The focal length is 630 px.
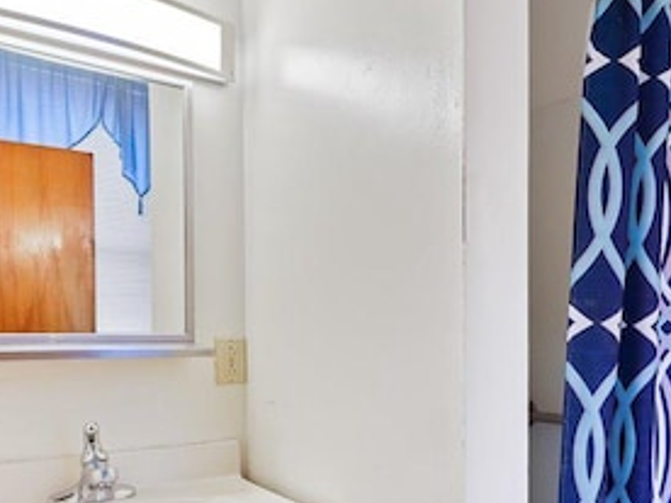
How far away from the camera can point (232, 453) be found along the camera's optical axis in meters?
1.53

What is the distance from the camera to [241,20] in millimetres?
1663

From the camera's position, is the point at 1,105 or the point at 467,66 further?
the point at 1,105

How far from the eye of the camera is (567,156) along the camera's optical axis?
174cm

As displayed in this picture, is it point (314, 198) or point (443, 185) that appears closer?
point (443, 185)

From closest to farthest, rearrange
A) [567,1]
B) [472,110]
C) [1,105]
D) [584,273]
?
1. [472,110]
2. [584,273]
3. [1,105]
4. [567,1]

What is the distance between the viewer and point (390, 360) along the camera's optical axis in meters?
1.03

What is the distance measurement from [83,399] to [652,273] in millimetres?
1197

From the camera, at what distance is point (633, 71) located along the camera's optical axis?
3.80 feet

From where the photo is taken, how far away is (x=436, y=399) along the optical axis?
36.1 inches

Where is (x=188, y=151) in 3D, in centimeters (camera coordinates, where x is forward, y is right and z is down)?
(155, -30, -21)

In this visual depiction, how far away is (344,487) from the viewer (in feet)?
3.76

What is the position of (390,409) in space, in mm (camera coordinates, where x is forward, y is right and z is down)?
(1025, 96, 265)

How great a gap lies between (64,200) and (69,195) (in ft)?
0.04

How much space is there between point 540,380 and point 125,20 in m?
1.31

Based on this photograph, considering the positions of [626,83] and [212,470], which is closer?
[626,83]

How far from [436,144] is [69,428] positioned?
983 mm

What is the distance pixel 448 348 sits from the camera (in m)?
0.90

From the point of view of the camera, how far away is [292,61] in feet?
4.64

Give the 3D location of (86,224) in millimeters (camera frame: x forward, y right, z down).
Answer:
(1444, -483, -39)

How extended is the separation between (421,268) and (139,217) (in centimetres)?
75

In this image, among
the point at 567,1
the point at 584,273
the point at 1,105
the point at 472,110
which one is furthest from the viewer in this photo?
the point at 567,1

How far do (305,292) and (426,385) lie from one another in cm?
44
